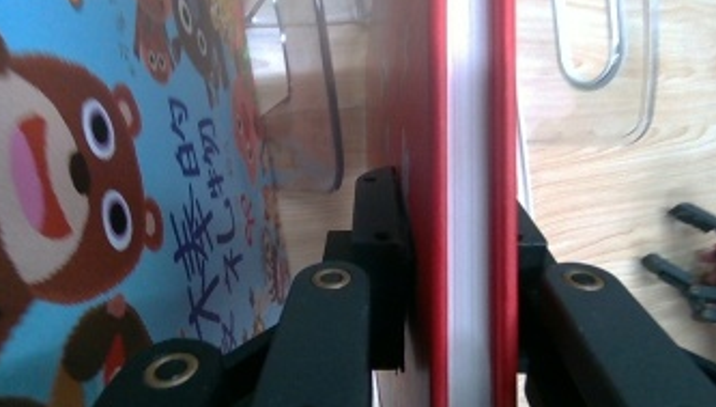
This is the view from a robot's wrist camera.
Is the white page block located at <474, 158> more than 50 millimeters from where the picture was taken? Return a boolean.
True

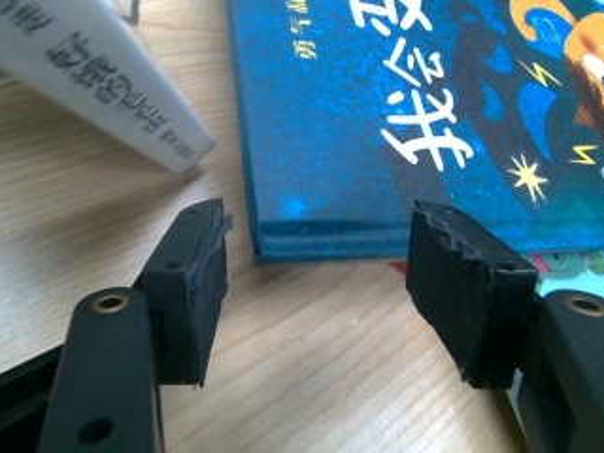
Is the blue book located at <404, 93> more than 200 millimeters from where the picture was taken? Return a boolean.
False

